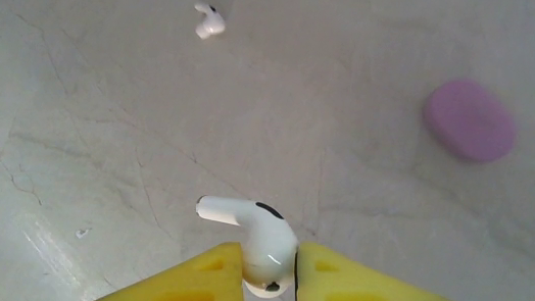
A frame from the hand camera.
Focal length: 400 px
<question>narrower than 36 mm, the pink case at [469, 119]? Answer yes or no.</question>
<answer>No.</answer>
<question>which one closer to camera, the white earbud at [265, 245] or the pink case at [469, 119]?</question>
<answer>white earbud</answer>
